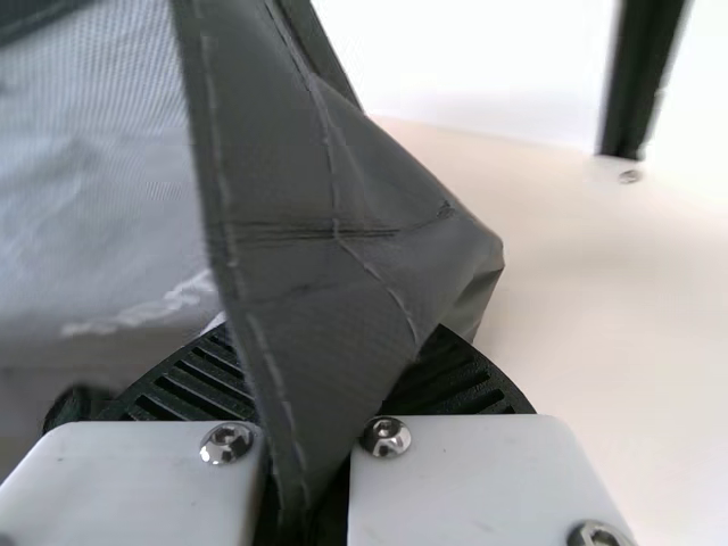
From the camera's point of view, is pixel (692, 59) or pixel (645, 166) farther away?
Answer:
Pixel (645, 166).
Checking: how far is pixel (614, 363) from my camera right now?
Answer:
368 mm.
How much depth separates pixel (590, 414) from pixel (438, 146)?
Answer:
168 mm.
What depth does the camera see pixel (610, 379) at?
Answer:
365 mm.
Determine the distance from pixel (610, 379) to pixel (438, 146).
Answer:
309 mm.
What's the camera's distance to pixel (563, 281)?
Answer:
411 mm.
How much distance lies between pixel (614, 363) and pixel (563, 281), point to point?
Answer:
83 mm.
Distance from pixel (645, 166) to pixel (590, 414)?
Answer:
246 mm.
